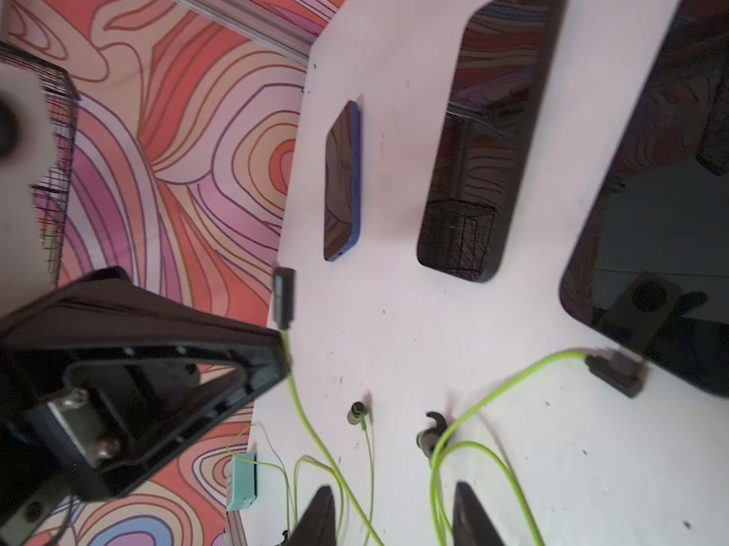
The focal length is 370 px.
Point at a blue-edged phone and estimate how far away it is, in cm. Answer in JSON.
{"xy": [345, 134], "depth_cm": 38.8}
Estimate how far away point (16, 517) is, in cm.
12.1
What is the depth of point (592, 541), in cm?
14.0
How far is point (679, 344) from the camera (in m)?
0.121
